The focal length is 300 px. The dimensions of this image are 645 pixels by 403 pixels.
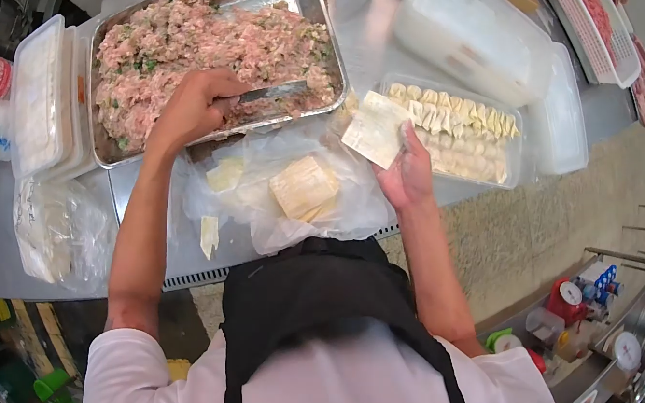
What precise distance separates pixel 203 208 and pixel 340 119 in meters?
0.297

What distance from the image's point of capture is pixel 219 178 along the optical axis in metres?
0.513

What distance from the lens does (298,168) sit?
48.5 cm

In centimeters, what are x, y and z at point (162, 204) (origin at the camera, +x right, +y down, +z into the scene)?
(-19.3, 0.7, 32.1)

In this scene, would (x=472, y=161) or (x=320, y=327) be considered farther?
(x=472, y=161)

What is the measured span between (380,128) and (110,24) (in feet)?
1.942

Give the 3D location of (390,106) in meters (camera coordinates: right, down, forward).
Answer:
(0.095, -0.130, 0.389)

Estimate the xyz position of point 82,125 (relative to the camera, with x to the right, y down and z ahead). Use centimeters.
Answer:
(-48.1, -13.9, 43.6)

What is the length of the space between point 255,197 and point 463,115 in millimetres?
414

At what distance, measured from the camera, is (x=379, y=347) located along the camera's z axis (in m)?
0.234

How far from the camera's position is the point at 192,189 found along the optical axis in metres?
0.504

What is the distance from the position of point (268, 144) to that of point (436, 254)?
12.87 inches

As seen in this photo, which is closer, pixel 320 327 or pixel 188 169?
pixel 320 327

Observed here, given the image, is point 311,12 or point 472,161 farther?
point 472,161

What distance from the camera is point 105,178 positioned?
50.7 cm

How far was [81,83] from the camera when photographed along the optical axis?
0.419 meters

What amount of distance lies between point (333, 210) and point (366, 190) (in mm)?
65

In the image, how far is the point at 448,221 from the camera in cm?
151.1

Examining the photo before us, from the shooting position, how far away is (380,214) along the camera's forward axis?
505 millimetres

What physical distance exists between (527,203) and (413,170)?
169.3 centimetres

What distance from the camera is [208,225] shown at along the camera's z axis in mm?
520
